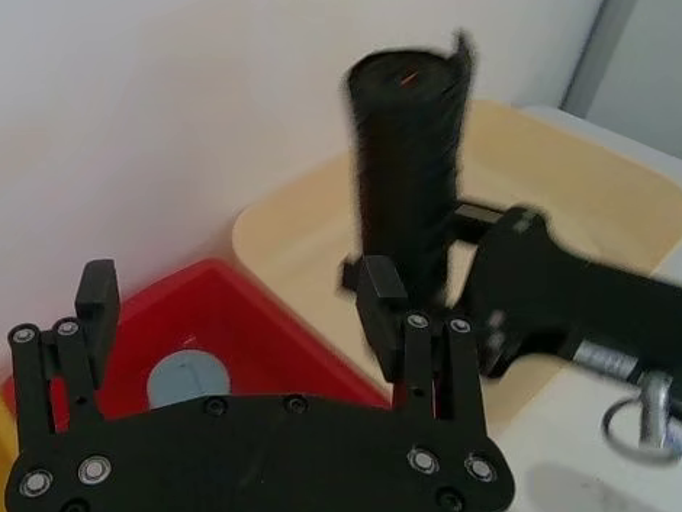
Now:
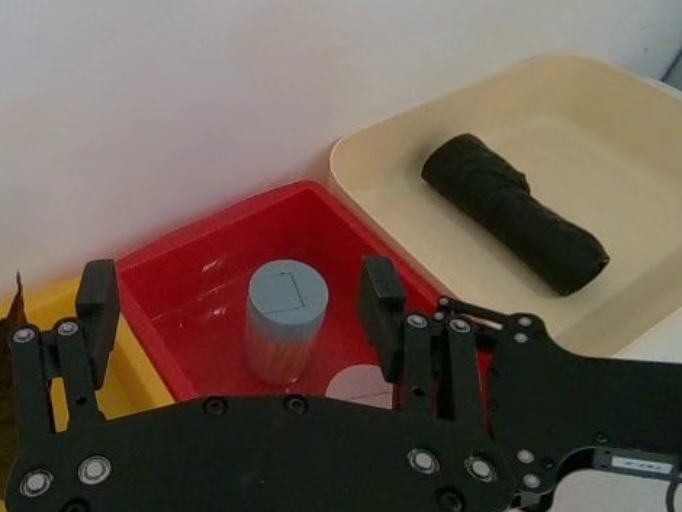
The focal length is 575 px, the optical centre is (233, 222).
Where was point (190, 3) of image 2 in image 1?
[50, 113]
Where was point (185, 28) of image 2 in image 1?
[48, 137]
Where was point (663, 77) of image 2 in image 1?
[562, 101]
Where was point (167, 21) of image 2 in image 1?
[28, 133]
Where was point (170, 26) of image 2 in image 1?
[32, 138]
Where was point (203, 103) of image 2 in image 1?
[84, 203]
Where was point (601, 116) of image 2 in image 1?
[498, 154]
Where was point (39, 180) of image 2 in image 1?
out of view
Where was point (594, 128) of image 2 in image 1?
[494, 165]
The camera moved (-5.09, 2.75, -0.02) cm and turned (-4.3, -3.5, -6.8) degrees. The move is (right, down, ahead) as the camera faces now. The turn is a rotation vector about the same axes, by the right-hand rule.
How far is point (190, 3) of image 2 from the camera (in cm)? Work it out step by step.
In image 1: (50, 113)
Lens distortion: small
Corrected for the turn = (50, 113) rotated by (4.3, 3.5, 6.8) degrees = (102, 51)
Parallax in x = 102 - 190 = -88 px
Pixels from centre = 102 - 233 = -131 px
Depth = (focal length * move right - pixels from centre * move ahead) / parallax = (575 * (-5.09) - (-131) * (-0.02)) / (-88) = (-2926.75 - 2.62) / (-88) = -2929.37 / (-88) = 33.3 cm
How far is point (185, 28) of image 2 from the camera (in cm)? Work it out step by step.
In image 1: (48, 137)
Lens distortion: small
Corrected for the turn = (48, 137) rotated by (4.3, 3.5, 6.8) degrees = (97, 75)
Parallax in x = 97 - 185 = -88 px
Pixels from centre = 97 - 233 = -136 px
Depth = (focal length * move right - pixels from centre * move ahead) / parallax = (575 * (-5.09) - (-136) * (-0.02)) / (-88) = (-2926.75 - 2.72) / (-88) = -2929.47 / (-88) = 33.3 cm
